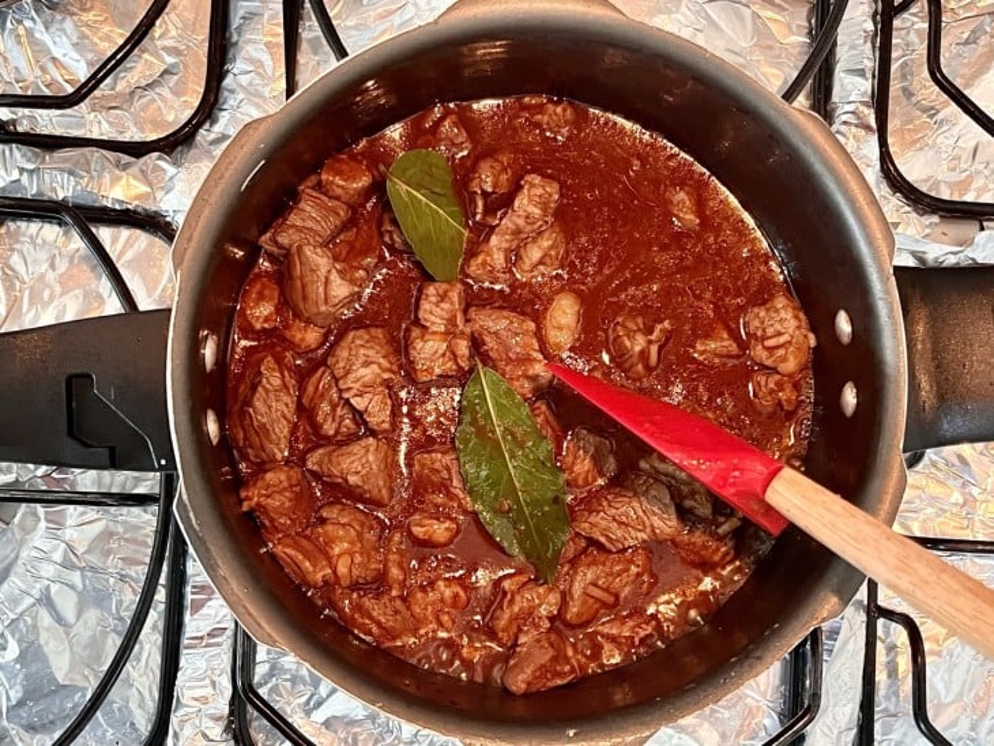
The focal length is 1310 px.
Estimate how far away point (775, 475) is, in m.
0.394
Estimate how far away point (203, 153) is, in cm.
48.6
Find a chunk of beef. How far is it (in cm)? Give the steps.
Position in the image: (264, 409)
Endpoints: (256, 463), (274, 351)
Span in the image = √((274 − 256)² + (463 − 351)²) = 113 px
Real span ≈ 3.9 cm
Depth = focal length × real span / span in the image = 1310 × 3.9 / 113 = 45.2 cm
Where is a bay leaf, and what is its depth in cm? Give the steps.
Position in the image: (511, 471)
Endpoints: (475, 370), (549, 580)
Span in the image = √((549 − 475)² + (580 − 370)²) = 223 px
Real span ≈ 7.6 cm
Depth = focal length × real span / span in the image = 1310 × 7.6 / 223 = 44.6 cm
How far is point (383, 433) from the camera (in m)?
0.455
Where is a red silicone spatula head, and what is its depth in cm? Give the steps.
Position in the image: (689, 444)
Endpoints: (550, 362), (787, 523)
Span in the image = √((787 − 550)² + (523 − 362)²) = 287 px
Real span ≈ 9.1 cm
Depth = focal length × real span / span in the image = 1310 × 9.1 / 287 = 41.5 cm
